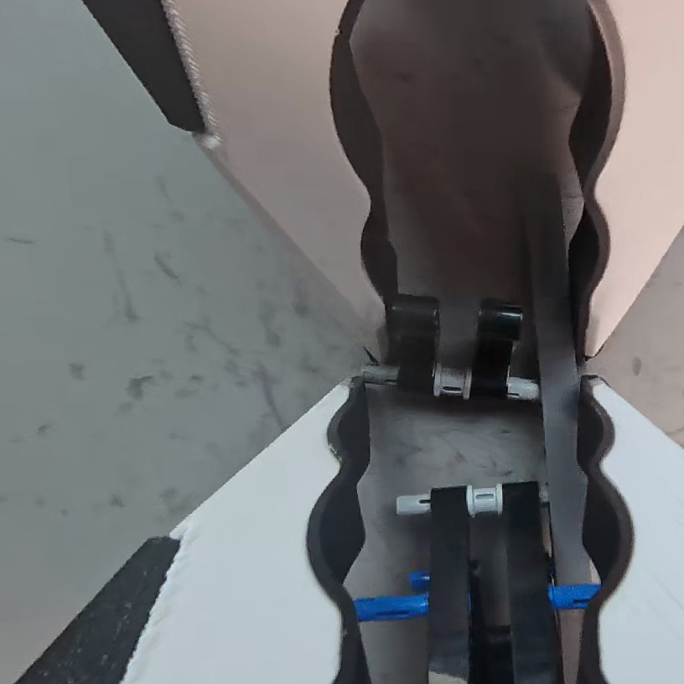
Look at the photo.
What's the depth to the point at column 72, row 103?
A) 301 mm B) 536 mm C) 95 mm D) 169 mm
D
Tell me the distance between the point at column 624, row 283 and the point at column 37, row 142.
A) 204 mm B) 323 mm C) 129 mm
C
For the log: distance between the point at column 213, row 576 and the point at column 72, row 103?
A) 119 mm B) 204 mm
A
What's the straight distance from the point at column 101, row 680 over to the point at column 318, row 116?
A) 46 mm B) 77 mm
B
